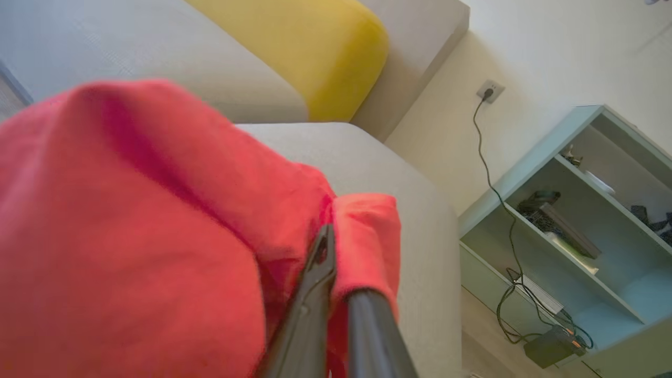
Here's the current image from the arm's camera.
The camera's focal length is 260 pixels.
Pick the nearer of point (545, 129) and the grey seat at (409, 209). The grey seat at (409, 209) is in front.
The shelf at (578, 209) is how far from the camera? Somewhere near 101.4 centimetres.
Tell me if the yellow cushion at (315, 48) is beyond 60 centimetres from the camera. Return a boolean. true
